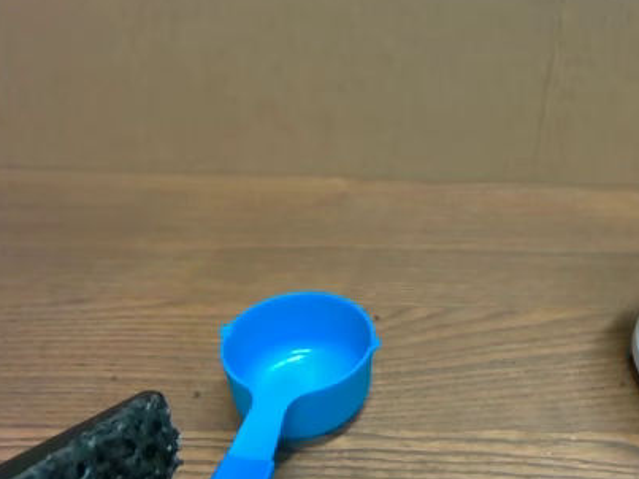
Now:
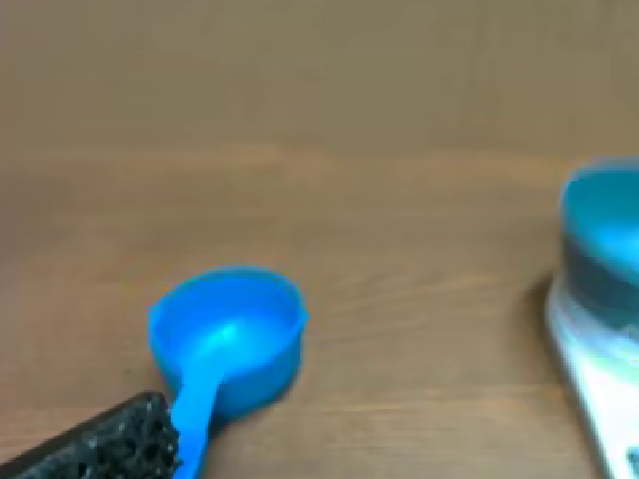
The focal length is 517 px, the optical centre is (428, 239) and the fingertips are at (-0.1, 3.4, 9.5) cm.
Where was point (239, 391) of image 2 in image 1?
[304, 418]
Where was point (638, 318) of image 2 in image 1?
out of view
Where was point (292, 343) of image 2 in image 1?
[359, 370]
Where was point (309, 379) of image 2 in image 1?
[378, 411]
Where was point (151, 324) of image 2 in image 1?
[221, 347]
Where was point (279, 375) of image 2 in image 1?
[346, 403]
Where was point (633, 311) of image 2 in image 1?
out of view
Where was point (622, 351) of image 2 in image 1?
out of view
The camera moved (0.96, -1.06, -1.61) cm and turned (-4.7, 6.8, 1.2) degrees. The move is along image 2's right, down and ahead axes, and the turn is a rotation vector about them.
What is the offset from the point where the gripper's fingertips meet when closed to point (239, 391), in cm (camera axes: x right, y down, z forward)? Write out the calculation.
Match in image 1: (304, 418)
Lens distortion: small
With the camera's turn undone = (304, 418) rotated by (4.7, -6.8, -1.2) degrees = (244, 380)
Shift in y = 380 - 391 = -11 px
Pixels from centre = 380 - 239 = 141 px
Depth = (focal length × move down - pixels from centre × move ahead) / shift = (517 × (-1.06) - 141 × (-1.61)) / (-11) = (-548.02 - (-227.01)) / (-11) = -321.01 / (-11) = 29.2 cm
Right of the camera = (x - centre x) × depth / focal length = (239 - 428) × 29.2 / 517 = -10.7 cm
Down from the camera = (y - centre y) × depth / focal length = (391 - 239) × 29.2 / 517 = 8.6 cm
From the fingertips = (right, down, depth) - fingertips = (-10.7, 8.6, 29.2) - (-0.1, 3.4, 9.5) = (-10.6, 5.2, 19.7) cm
Would the fingertips close on that exact spot? no
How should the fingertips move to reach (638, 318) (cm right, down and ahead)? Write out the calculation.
Match in image 1: out of view, so can't triangulate
Estimated depth ≈ 30.4 cm
Right of the camera = (x - centre x) × depth / focal length = (638 - 428) × 30.4 / 517 = 12.3 cm
Down from the camera = (y - centre y) × depth / focal length = (318 - 239) × 30.4 / 517 = 4.6 cm
From the fingertips = (right, down, depth) - fingertips = (12.3, 4.6, 30.4) - (-0.1, 3.4, 9.5) = (12.4, 1.2, 20.9) cm
Would the fingertips close on that exact spot? no
